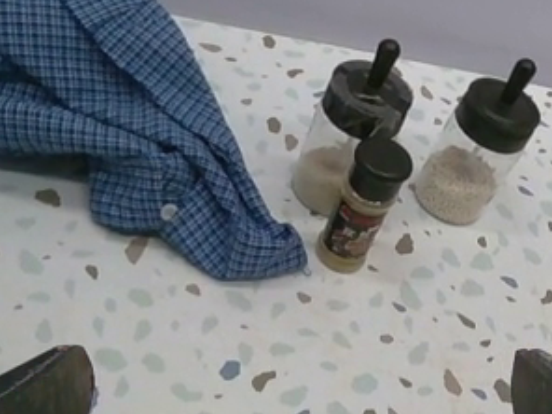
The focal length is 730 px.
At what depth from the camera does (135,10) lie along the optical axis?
544 mm

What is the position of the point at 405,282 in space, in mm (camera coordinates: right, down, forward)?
(100, 58, 551)

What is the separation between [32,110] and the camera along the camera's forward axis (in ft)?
1.590

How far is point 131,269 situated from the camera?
0.504 meters

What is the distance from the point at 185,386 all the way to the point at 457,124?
0.284m

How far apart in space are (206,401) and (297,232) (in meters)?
0.132

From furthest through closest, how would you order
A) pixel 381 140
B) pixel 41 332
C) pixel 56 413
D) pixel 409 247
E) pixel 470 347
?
pixel 409 247, pixel 470 347, pixel 381 140, pixel 41 332, pixel 56 413

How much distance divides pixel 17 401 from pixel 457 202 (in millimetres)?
512

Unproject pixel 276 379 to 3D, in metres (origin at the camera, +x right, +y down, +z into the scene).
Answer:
(0.001, 0.113, 0.471)

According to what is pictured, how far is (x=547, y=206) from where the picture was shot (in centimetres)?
65.3

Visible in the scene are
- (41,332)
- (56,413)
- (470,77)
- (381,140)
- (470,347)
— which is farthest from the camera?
(470,77)

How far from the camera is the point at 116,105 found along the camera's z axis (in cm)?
53.6

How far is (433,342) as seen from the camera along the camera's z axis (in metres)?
0.519

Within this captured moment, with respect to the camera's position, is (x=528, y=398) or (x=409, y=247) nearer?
(x=528, y=398)

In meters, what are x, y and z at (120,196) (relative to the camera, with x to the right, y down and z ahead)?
(-0.105, -0.006, 0.506)

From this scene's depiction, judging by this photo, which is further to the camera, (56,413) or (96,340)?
(96,340)

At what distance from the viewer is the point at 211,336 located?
482mm

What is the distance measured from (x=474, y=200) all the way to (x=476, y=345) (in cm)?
12.5

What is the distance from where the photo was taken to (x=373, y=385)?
0.485 m

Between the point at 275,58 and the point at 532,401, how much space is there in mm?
602

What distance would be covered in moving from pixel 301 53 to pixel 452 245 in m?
0.253

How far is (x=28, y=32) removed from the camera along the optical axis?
1.711 ft

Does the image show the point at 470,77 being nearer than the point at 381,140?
No
